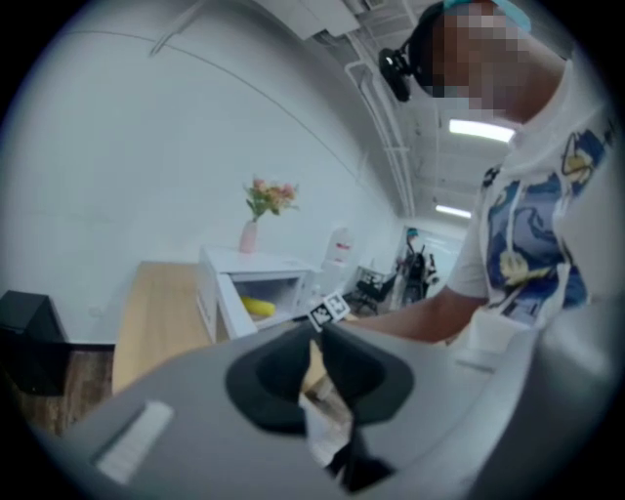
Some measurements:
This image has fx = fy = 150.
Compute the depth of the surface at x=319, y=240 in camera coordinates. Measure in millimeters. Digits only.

1847

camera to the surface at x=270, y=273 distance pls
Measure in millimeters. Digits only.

444

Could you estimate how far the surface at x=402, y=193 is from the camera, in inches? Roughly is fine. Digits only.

123

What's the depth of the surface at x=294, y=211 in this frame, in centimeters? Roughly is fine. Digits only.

142

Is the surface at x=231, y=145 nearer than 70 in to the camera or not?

yes

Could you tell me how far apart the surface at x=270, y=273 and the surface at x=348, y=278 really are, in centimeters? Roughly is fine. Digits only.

260

